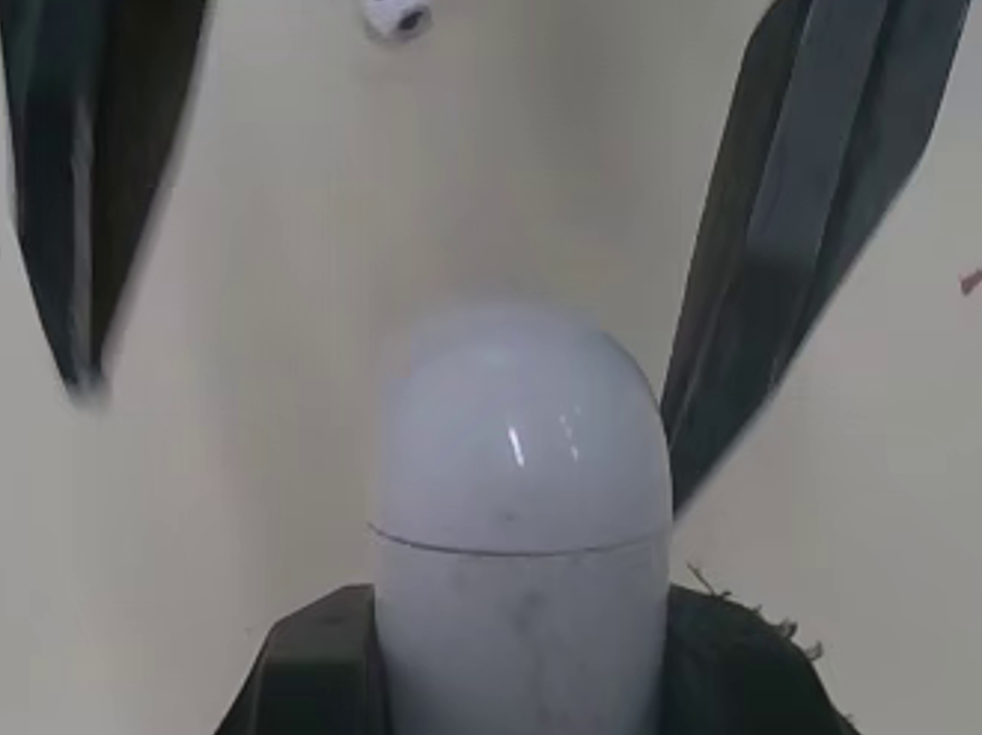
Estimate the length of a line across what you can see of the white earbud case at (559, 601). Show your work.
True size ~ 2.0 cm
Edge pixels: (376, 601), (665, 601)
Apparent size = 665 - 376 = 289 px
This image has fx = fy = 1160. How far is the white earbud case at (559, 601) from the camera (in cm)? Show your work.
Depth = focal length * true size / apparent size = 1160 * 2.0 / 289 = 8.0 cm
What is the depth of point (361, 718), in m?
0.073
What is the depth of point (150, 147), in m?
0.114
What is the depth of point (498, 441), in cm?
7.4
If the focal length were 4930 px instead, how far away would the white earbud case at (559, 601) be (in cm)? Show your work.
Depth = focal length * true size / apparent size = 4930 * 2.0 / 289 = 34.1 cm
